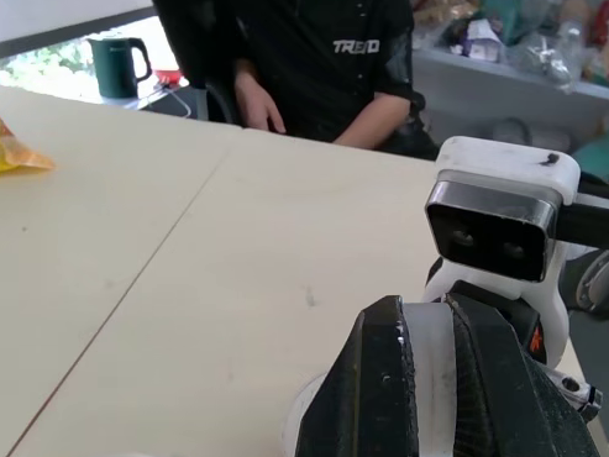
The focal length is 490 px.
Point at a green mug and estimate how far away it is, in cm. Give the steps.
Position in the image: (115, 68)
Edges: (118, 39), (128, 96)
Apparent span = √((128 - 118)² + (96 - 39)²) = 58 px
Real span ≈ 14.8 cm
Depth = focal length × real span / apparent span = 490 × 14.8 / 58 = 125.0 cm
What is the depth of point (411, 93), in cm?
104.9
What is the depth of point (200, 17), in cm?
90.2
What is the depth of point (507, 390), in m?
0.067
